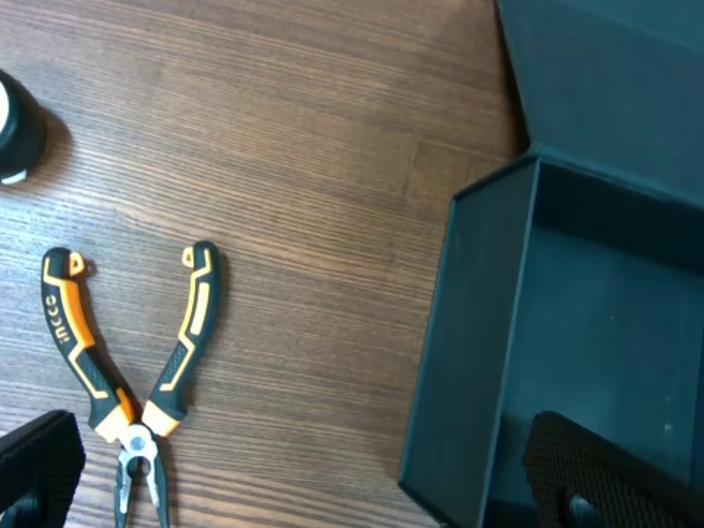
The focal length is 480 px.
the depth at the point at (x=688, y=272)? Answer: 35.0 centimeters
How far from the camera would you say the point at (x=566, y=348) is? Answer: 31.9 centimeters
Guess how far the point at (x=405, y=242) is from the lens. Answer: 29.9 centimeters
From the viewpoint of this shot, is the point at (x=703, y=377) under 26 centimeters away? Answer: No
Where along the depth axis is the point at (x=19, y=71), counting from the camera? Answer: 25.1 centimeters
How far away does the point at (x=525, y=46) sit from the point where this was shot? Answer: 29.1 centimeters
How far would I have to move to get from the point at (x=566, y=348) to the point at (x=405, y=242) in a straight line? Answer: 12.6 centimeters
Can you tell how far the point at (x=596, y=321) is from the camera? Answer: 32.7 centimeters
